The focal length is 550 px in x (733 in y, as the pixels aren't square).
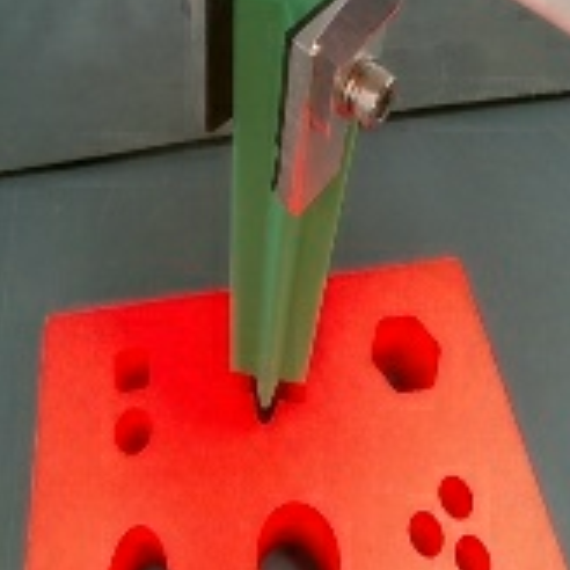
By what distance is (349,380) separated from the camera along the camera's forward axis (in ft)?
0.91

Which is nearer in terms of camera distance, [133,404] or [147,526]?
[147,526]

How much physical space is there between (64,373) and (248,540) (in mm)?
111

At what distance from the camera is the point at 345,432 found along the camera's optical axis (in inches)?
10.44

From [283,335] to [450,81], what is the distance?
0.984 feet

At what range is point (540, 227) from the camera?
394 mm

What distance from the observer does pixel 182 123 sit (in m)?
0.40

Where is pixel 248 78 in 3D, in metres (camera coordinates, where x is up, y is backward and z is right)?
(0.039, -0.134, -0.009)

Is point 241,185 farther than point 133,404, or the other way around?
point 133,404

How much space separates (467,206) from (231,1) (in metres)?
0.31

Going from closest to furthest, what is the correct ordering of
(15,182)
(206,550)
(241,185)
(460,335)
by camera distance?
(241,185), (206,550), (460,335), (15,182)

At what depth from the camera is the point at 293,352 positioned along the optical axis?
20.4 centimetres

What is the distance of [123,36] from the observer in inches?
14.90

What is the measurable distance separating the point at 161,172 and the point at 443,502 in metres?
0.25

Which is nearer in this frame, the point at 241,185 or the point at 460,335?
the point at 241,185

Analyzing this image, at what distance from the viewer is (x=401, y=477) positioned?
10.14 inches

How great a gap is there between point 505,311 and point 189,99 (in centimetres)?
24.3

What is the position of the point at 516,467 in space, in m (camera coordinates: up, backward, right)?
(-0.063, -0.264, 0.105)

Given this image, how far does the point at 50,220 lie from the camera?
371 millimetres

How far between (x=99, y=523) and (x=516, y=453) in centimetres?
19.2

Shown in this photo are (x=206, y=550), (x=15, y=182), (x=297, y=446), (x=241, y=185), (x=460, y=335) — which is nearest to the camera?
(x=241, y=185)

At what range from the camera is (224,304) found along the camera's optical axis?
29.2 centimetres

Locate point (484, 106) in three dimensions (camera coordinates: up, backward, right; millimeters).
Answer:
(108, -447, 159)
